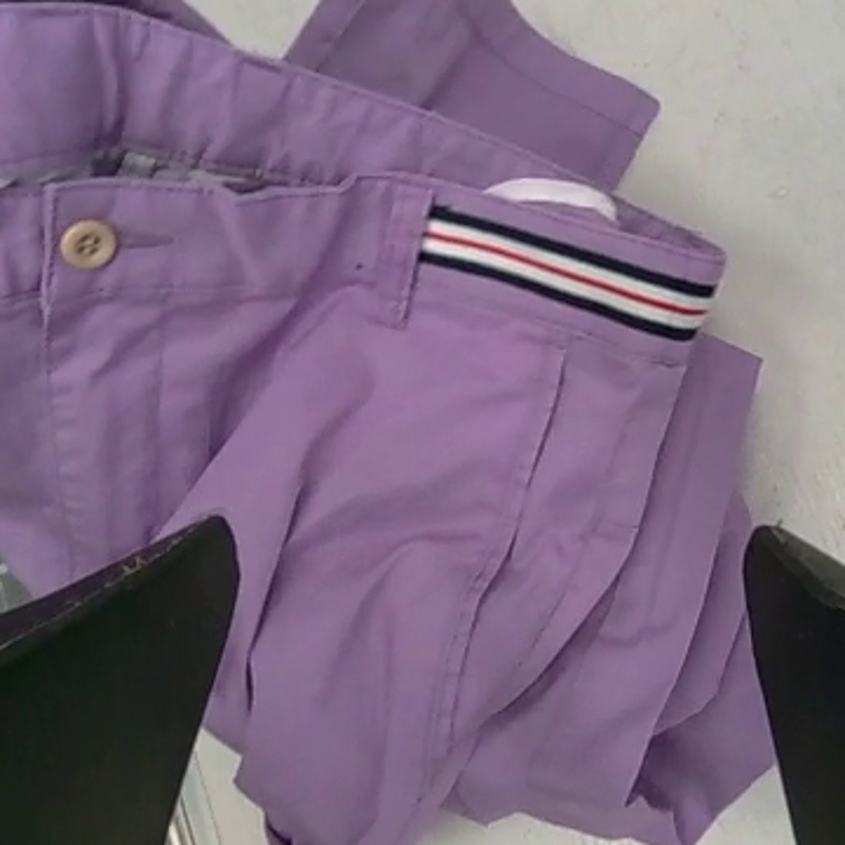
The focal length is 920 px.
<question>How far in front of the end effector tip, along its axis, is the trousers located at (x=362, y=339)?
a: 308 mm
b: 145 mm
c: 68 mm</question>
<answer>b</answer>
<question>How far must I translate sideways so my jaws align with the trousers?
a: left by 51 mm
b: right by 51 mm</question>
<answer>a</answer>
